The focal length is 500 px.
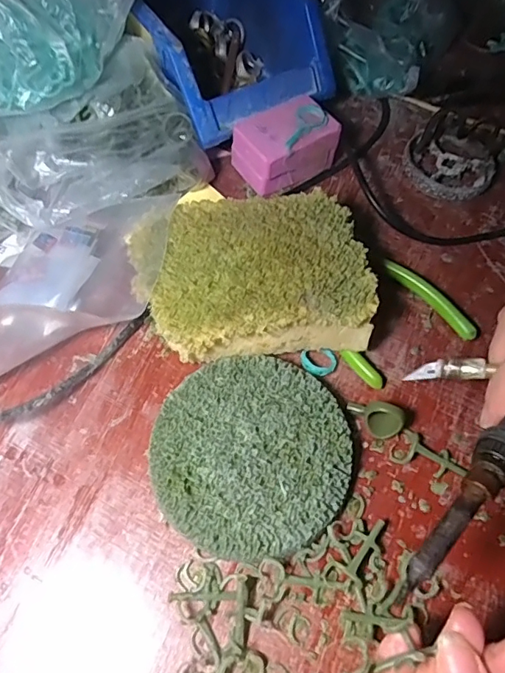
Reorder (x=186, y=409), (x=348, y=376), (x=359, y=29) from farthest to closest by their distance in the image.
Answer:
(x=359, y=29) → (x=348, y=376) → (x=186, y=409)

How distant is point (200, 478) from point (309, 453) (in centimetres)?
5.7

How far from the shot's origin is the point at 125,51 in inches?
13.55

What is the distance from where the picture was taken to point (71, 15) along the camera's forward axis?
0.977 ft

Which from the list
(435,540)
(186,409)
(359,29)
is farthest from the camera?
(359,29)

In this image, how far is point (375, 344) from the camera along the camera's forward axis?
31.5 cm

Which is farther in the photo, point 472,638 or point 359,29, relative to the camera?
point 359,29

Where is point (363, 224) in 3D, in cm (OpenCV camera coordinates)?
(8.1, -8.2, 36.1)

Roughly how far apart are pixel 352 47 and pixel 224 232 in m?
0.239

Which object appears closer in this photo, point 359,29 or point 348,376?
point 348,376

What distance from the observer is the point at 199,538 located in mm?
241

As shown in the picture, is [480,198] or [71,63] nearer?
[71,63]

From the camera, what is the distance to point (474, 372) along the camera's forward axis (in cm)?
24.2

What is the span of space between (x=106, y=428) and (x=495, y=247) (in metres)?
0.293

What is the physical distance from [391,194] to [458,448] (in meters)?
0.199

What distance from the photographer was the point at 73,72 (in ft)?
1.025

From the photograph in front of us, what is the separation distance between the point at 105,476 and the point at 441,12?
0.502 meters

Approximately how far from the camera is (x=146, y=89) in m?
0.340

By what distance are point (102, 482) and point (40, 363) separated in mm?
83

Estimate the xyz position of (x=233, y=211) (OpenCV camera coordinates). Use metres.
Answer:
(-0.011, -0.075, 0.297)

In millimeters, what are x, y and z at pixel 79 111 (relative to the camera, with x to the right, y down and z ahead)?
(-115, -150, 329)

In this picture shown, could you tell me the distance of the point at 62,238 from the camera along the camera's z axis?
30.9cm

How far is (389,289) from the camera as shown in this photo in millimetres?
335
